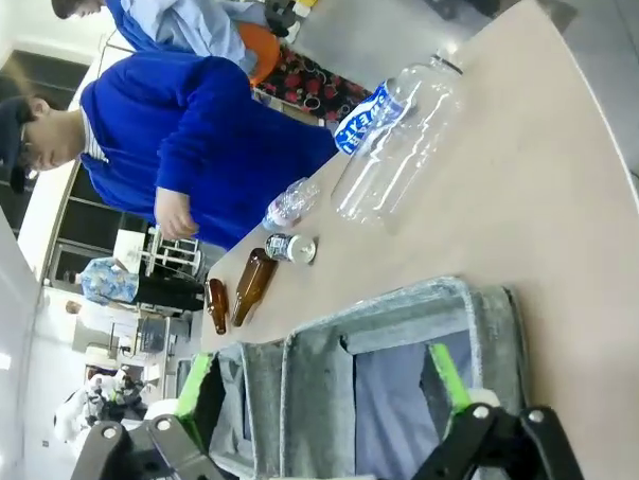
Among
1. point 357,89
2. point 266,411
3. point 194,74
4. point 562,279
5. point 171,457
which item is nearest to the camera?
point 171,457

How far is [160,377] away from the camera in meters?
2.187

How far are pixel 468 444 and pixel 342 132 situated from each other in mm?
506

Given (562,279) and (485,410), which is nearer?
(485,410)

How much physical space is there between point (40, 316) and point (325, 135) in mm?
5833

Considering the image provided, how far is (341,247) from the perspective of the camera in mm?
576

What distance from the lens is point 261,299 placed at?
2.622 ft

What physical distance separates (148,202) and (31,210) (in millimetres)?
5255

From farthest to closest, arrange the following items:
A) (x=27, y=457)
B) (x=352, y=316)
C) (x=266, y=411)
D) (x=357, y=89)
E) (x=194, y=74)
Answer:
(x=27, y=457)
(x=357, y=89)
(x=194, y=74)
(x=266, y=411)
(x=352, y=316)

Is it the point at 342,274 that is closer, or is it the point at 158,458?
the point at 158,458

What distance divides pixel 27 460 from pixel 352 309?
6506 millimetres

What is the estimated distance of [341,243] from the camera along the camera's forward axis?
57.8 cm

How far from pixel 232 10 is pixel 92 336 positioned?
5562mm

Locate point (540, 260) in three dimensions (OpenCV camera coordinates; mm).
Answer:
(190, 16, 291)

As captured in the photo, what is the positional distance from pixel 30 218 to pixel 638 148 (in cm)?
635.9

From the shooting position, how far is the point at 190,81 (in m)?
0.725

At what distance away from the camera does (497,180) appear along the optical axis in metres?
0.349

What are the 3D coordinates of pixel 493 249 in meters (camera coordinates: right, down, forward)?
(0.166, 0.009, 0.339)

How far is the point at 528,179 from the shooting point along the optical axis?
12.45 inches

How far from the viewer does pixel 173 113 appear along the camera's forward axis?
0.768m

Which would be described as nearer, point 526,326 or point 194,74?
point 526,326

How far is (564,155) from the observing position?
28.4 cm

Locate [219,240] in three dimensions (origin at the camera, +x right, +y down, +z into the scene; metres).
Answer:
(-0.285, -0.001, 1.072)
